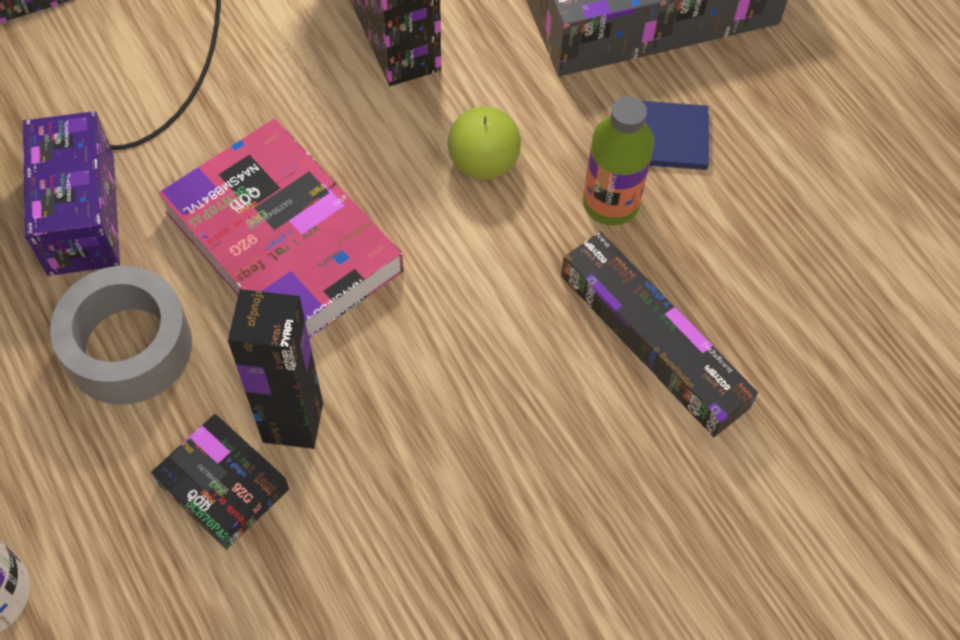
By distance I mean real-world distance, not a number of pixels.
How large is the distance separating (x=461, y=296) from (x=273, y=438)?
21.8 cm

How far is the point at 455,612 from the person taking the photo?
106.0 cm

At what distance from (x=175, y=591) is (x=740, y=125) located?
27.29 inches

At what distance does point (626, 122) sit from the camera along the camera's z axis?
1.114 metres

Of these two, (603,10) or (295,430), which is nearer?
(295,430)

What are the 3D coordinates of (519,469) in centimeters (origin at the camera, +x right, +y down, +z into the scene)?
(3.4, 12.8, 111.9)

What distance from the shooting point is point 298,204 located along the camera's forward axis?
1.199 m

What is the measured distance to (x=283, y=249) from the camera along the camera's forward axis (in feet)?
3.859

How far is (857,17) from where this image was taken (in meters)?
1.357

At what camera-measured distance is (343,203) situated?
1.200m

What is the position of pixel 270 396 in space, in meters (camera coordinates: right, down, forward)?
(-0.166, 0.061, 1.032)

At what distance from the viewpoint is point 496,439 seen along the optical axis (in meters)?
1.131

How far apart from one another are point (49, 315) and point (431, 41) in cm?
44.4

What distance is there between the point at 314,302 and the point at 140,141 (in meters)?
0.266

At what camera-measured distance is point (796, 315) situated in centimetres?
119.3

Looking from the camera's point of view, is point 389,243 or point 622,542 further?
point 389,243

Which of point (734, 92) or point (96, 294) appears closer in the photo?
point (96, 294)
